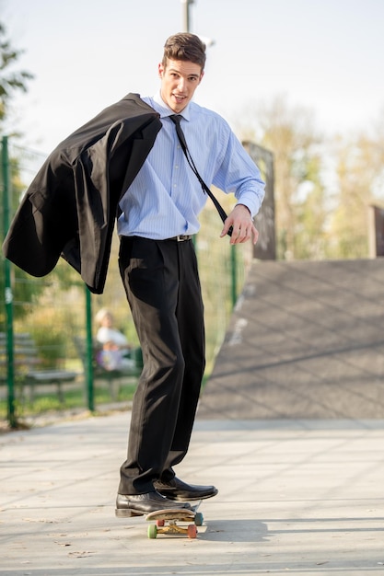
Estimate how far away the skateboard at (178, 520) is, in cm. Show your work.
Opposite edges: (147, 528), (203, 520)
Physical size ≈ 22.1 cm
Size in the image = √((203 − 147)² + (528 − 520)²) = 57 px
Focal length ≈ 960 px
Depth = focal length × physical size / size in the image = 960 × 22.1 / 57 = 372.2 cm
